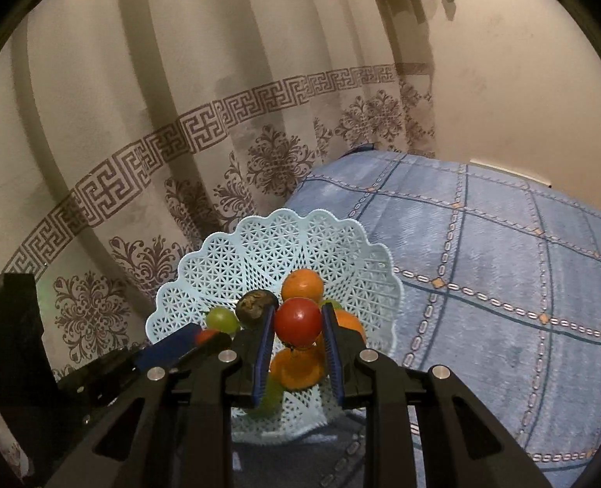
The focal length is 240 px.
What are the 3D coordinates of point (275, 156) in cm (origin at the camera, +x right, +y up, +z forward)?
(-4.4, 15.2, 39.6)

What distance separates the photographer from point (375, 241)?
0.256 metres

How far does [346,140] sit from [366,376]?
0.546 meters

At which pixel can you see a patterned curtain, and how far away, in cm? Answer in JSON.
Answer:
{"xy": [144, 149], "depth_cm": 23.9}

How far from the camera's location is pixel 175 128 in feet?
0.855

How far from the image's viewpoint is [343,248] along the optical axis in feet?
0.731

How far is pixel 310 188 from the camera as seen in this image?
369mm

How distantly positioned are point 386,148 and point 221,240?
21.43 inches

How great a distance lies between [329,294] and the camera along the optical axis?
8.67 inches

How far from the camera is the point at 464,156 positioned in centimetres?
80.8

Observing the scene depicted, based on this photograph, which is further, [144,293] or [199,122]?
[144,293]

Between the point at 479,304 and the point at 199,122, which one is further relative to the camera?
the point at 199,122

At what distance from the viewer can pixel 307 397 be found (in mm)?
143

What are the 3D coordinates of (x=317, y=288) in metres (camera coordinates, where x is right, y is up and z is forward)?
(0.014, -0.038, 0.203)

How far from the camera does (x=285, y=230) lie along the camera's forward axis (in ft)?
0.841

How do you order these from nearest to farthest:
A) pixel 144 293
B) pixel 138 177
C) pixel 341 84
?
pixel 138 177
pixel 144 293
pixel 341 84

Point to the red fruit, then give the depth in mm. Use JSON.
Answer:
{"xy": [297, 322], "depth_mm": 110}

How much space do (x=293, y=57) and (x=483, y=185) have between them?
1.198ft

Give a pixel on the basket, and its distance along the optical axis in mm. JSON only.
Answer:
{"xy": [222, 257], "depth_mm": 257}

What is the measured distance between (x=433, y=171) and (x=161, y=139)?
41.6cm
